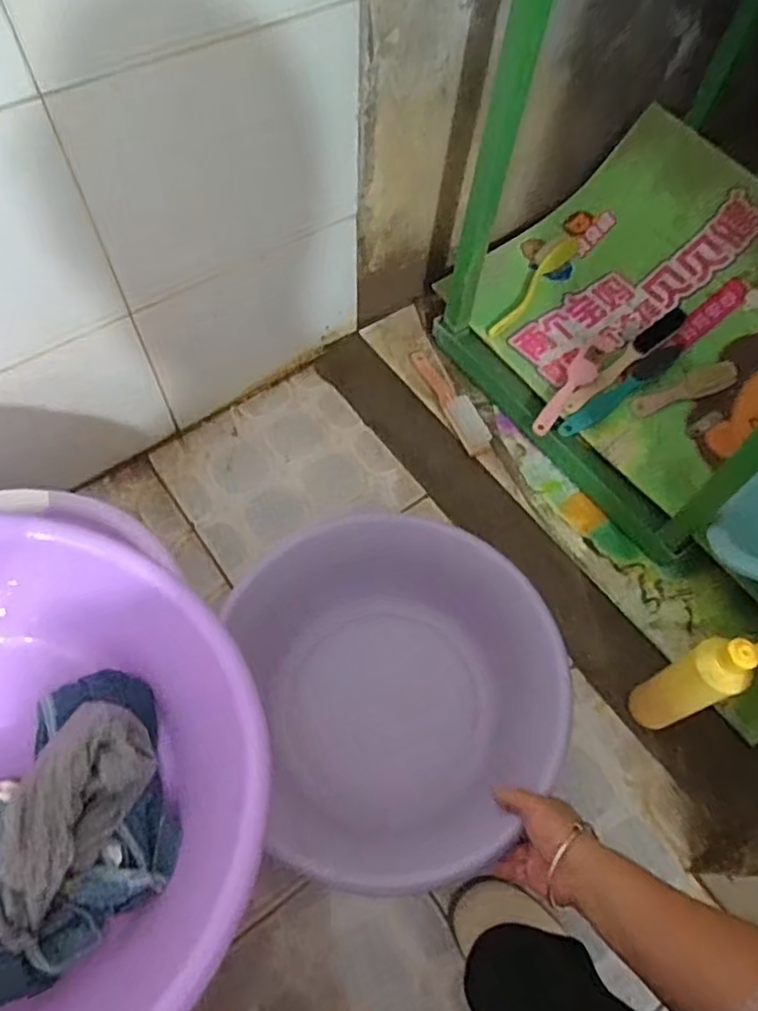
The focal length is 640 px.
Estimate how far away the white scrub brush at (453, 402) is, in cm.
97.4
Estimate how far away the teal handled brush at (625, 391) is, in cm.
93.6
